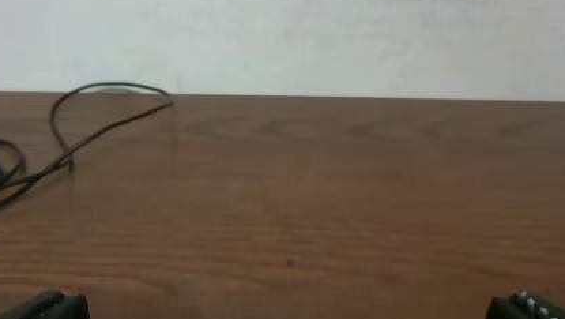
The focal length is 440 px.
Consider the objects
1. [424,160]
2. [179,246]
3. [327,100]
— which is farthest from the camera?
[327,100]

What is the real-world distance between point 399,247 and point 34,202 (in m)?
0.318

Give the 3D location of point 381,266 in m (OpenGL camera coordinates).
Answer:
(0.079, -0.084, -0.348)

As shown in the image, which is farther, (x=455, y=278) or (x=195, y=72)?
(x=195, y=72)

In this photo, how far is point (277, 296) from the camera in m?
0.316

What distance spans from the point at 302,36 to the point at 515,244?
14.16 inches

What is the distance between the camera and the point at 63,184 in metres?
0.417

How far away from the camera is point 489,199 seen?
1.429ft

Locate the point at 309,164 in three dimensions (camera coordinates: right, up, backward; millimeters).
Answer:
(29, -5, -474)

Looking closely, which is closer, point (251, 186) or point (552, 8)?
point (251, 186)

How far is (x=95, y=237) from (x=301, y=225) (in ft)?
0.555

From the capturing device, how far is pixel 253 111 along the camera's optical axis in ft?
1.889

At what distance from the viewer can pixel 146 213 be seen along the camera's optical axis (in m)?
0.388

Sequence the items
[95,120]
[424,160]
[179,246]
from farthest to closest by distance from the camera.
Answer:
[95,120] → [424,160] → [179,246]

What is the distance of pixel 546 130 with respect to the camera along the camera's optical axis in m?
0.581

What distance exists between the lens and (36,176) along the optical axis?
1.363 feet

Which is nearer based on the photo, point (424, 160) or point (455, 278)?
point (455, 278)

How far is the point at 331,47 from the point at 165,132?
0.249 meters

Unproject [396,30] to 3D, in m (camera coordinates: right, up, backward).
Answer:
(0.155, 0.174, -0.594)

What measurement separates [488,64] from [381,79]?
15.7 cm

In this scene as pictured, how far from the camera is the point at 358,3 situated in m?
0.571

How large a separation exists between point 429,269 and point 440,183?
134 mm

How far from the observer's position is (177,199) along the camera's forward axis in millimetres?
406
